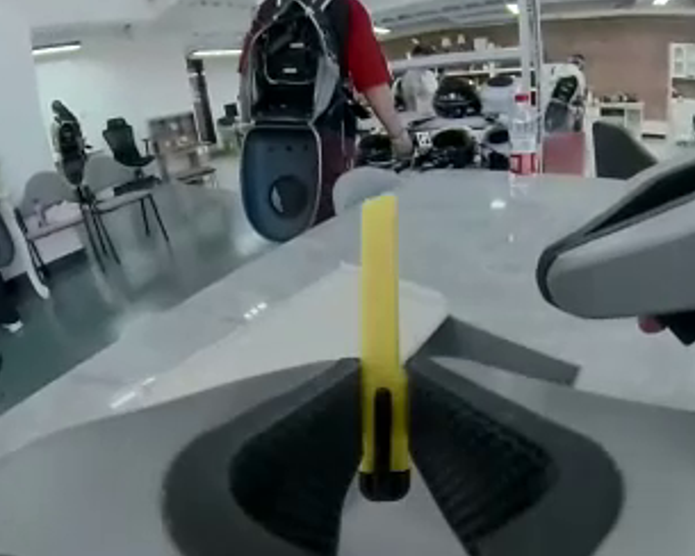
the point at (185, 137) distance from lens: 16.7 ft
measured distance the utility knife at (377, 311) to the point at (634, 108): 24.1 ft
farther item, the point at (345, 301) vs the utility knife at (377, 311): the point at (345, 301)
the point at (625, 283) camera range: 0.3 ft
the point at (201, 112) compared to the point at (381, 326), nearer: the point at (381, 326)
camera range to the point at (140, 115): 14.9 ft
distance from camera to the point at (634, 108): 14.7 ft
